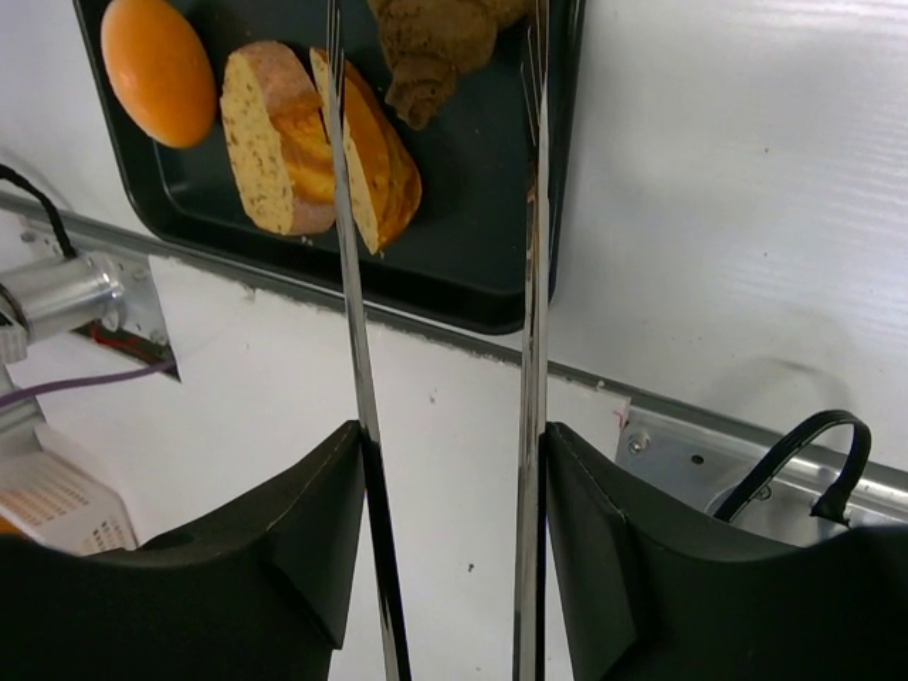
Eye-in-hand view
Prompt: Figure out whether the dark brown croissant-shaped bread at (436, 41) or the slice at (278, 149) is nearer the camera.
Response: The dark brown croissant-shaped bread.

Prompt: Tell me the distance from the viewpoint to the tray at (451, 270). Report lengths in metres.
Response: About 0.323 m.

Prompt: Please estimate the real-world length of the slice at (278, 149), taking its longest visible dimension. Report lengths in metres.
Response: About 0.105 m.

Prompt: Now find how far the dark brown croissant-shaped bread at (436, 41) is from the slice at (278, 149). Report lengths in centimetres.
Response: About 14.2 cm.

